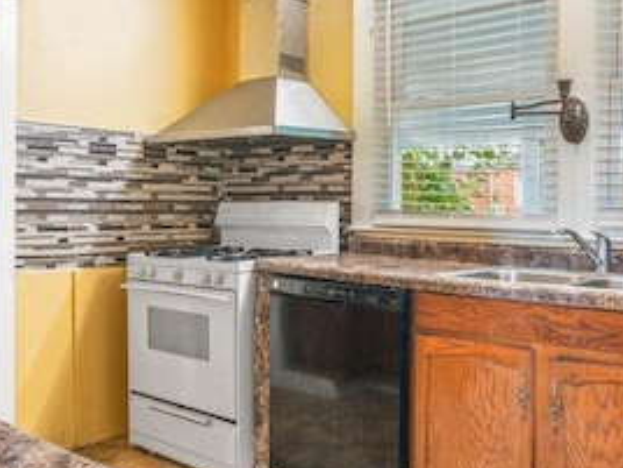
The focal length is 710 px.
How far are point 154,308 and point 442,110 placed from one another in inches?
59.8

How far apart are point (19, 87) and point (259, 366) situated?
1.56m

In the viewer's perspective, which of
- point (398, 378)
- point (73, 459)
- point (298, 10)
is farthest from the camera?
point (298, 10)

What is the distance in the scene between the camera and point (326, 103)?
3380 millimetres

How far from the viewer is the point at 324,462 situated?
2.65 m

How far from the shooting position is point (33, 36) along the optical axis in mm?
3040

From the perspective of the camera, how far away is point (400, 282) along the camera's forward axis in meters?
2.40

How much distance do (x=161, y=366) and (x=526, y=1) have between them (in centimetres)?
215

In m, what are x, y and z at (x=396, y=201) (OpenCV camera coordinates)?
(0.38, -0.15, 3.21)

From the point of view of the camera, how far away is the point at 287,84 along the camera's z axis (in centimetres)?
324

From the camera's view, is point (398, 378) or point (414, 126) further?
point (414, 126)

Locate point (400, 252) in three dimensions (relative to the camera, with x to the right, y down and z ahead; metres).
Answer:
(0.39, 0.08, 3.12)

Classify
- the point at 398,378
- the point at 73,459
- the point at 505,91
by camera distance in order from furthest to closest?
1. the point at 505,91
2. the point at 398,378
3. the point at 73,459

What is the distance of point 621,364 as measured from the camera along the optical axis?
1.98m

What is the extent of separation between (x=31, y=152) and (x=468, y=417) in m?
2.10

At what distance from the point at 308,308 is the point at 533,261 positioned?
0.87 metres

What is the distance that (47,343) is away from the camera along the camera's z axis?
3150 millimetres

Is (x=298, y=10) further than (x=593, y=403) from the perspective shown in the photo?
Yes

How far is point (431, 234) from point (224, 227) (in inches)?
45.9

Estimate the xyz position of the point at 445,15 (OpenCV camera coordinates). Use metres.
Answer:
(0.58, -0.95, 3.03)

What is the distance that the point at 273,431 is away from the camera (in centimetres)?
281

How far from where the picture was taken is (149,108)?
3.49m
